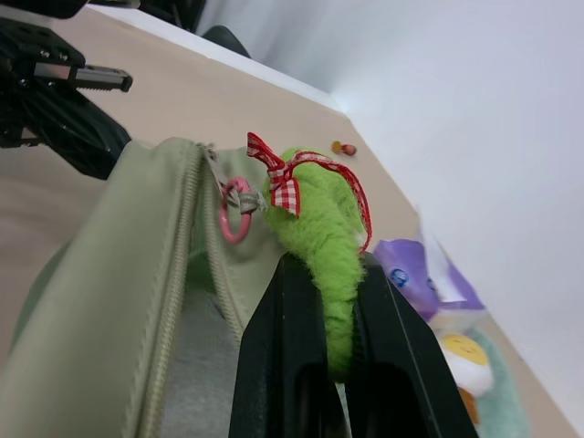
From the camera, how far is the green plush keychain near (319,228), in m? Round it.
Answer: It's 0.08 m away.
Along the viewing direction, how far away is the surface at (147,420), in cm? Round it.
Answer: Estimated at 8 cm.
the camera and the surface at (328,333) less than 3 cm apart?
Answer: nope
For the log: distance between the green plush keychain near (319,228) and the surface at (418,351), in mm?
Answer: About 31 mm, straight-line.
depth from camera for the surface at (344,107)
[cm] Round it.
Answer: That's 95 cm.
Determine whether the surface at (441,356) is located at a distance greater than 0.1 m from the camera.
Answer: nope
